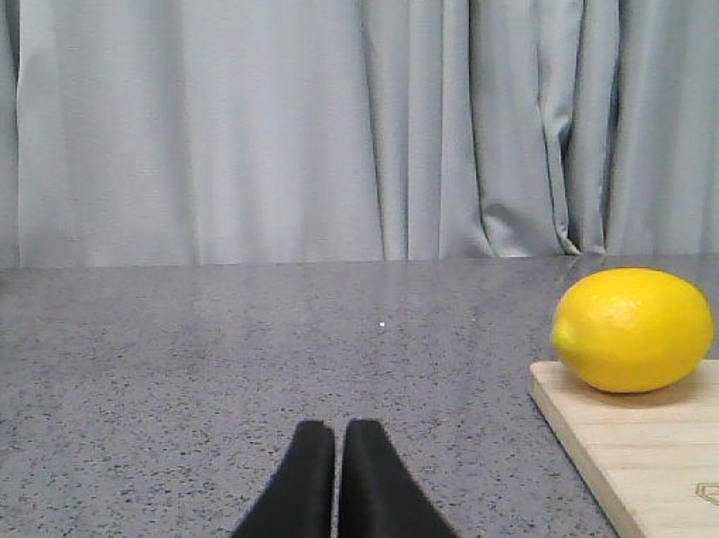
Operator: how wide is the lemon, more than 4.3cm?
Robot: yes
